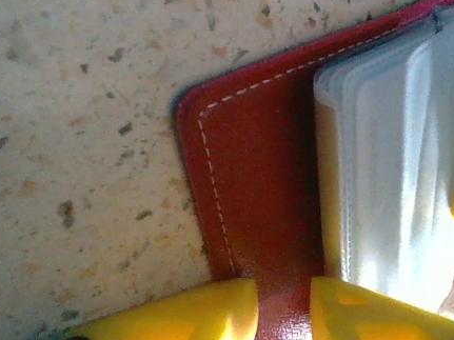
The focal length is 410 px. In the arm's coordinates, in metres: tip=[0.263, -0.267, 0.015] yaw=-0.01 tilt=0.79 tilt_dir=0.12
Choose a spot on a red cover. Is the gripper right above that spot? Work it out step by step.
Red cover: pixel (245, 125)
Spot straight below the gripper: (269, 292)
Offset right in the picture ≈ -0.006 m
Offset up in the picture ≈ 0.042 m
Picture right, in the arm's axes = (cos(yaw), sin(yaw)) = (cos(-0.01), sin(-0.01)) = (1.000, -0.010)
Picture up, in the arm's axes = (-sin(yaw), cos(yaw)) = (0.010, 1.000)
Move = offset right × picture right + offset up × picture up = -0.006 × (1.000, -0.010) + 0.042 × (0.010, 1.000) = (-0.006, 0.042) m
Goal = tip + move = (0.263, -0.267) + (-0.006, 0.042) = (0.257, -0.225) m
Distance to move = √((-0.006)² + 0.042²) = 0.042 m
Lined up (within 0.02 m)? 0.042 ≥ 0.02, so no
